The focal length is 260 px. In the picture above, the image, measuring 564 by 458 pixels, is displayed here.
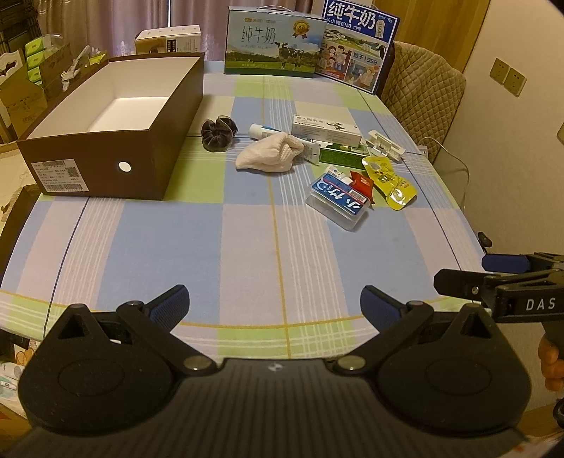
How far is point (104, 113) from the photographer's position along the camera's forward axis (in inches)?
18.00

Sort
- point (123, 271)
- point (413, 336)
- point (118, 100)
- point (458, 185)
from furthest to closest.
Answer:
point (458, 185), point (118, 100), point (123, 271), point (413, 336)

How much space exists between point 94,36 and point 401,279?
6.271 feet

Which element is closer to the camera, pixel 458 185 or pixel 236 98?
pixel 236 98

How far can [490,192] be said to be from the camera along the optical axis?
704mm

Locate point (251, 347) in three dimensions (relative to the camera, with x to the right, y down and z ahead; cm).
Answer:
(-2.3, 12.1, 23.5)

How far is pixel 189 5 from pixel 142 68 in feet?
3.568

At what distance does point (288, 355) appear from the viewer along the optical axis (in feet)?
0.770

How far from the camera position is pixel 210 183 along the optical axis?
1.213 feet

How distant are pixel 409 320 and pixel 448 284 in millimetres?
114

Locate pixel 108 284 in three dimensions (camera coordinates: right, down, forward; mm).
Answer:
(-188, 68, 247)

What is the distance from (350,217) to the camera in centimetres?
33.1

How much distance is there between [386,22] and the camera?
506 mm

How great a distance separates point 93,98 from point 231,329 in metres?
0.527

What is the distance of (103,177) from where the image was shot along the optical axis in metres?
0.292

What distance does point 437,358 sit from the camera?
51mm

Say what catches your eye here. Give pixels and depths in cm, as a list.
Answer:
- blue label [339,199]: 34.0 cm
- open brown box [148,141]: 25.9 cm
- cream cloth [270,152]: 36.5 cm
- black scrunchie [218,133]: 41.8 cm

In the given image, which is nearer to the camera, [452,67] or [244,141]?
[244,141]
